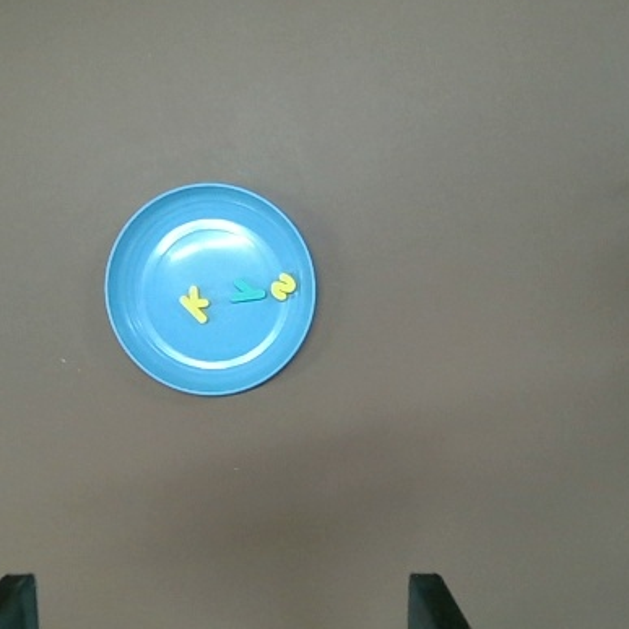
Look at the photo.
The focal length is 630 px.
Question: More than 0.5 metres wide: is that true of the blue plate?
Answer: nope

